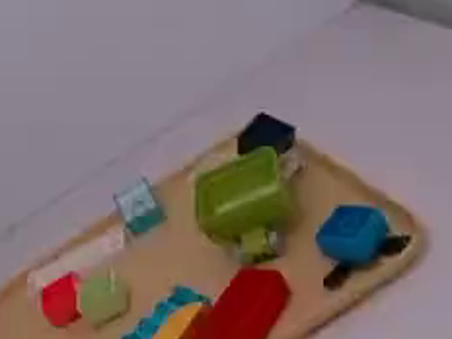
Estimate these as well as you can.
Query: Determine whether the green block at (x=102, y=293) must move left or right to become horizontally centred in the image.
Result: right
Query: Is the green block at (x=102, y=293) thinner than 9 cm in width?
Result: yes
